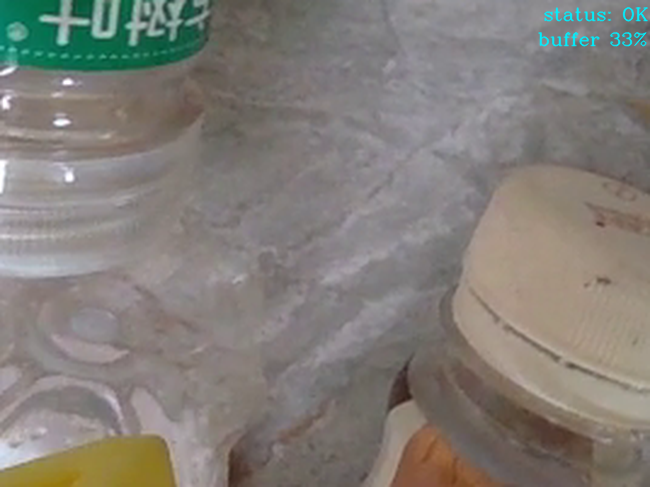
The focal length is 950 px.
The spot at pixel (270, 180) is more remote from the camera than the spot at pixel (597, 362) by 5.2 centimetres.
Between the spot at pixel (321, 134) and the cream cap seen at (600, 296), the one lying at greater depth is the spot at pixel (321, 134).
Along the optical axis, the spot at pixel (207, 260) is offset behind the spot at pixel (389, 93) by 2.9 centimetres.
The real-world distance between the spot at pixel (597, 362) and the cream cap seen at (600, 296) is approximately 0.7 centimetres.
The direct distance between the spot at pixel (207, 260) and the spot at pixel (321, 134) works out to 3.4 centimetres.
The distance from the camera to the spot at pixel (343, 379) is 15.8 centimetres.
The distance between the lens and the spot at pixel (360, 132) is 14.0 centimetres.
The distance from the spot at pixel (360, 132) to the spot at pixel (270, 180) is 1.9 centimetres.
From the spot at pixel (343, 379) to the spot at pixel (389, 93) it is 4.9 centimetres.
